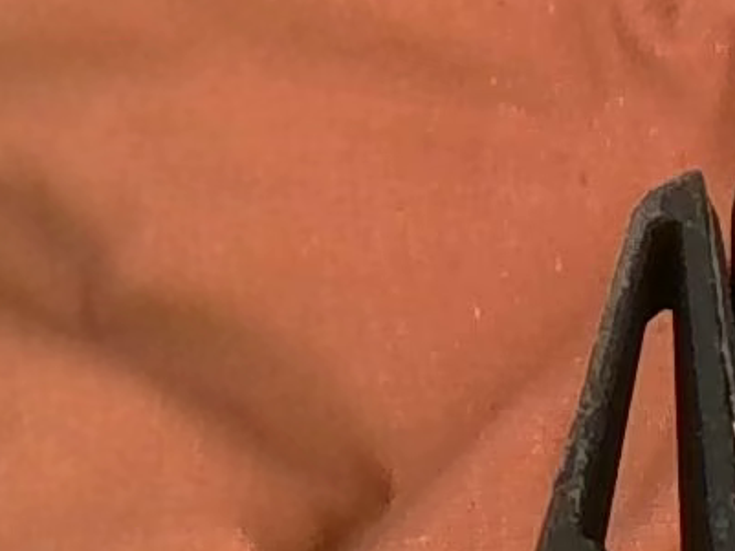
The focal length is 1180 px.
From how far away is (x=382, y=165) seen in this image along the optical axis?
0.893 ft

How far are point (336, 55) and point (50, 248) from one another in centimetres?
8.4

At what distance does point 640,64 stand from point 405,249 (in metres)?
0.067

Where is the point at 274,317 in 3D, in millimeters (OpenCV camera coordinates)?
(-20, 9, 279)

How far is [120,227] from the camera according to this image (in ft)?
0.968

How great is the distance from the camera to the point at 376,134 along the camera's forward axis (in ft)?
0.896

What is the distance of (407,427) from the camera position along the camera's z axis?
26.7cm

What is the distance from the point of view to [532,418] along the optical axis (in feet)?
0.783

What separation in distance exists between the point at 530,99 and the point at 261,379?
88 millimetres

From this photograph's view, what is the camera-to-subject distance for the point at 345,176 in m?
0.275

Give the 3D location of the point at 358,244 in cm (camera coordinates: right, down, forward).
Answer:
(-0.1, -0.7, 27.3)

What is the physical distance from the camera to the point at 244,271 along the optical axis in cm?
28.3

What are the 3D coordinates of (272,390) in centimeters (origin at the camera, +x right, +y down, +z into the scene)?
(-2.0, 2.6, 27.5)

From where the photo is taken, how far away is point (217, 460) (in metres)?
0.268

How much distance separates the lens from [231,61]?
287 mm
